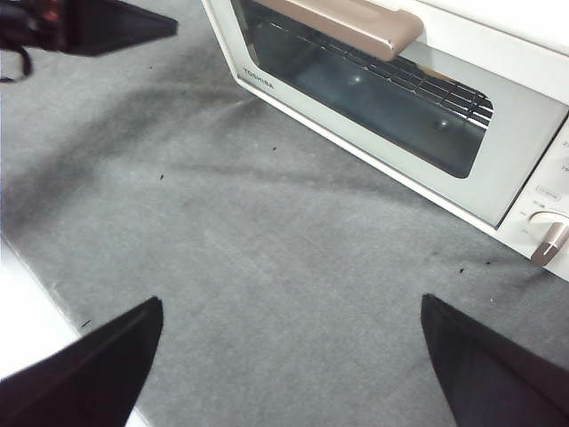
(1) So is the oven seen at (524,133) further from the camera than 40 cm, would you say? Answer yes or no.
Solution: no
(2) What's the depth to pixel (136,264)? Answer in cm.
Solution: 38.9 cm.
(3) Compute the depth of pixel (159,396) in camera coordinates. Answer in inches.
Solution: I'd estimate 12.9 in.
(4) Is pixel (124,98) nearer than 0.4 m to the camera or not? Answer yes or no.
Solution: no
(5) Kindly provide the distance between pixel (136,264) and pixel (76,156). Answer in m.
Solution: ~0.172 m
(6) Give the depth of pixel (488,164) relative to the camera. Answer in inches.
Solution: It's about 10.2 in away.
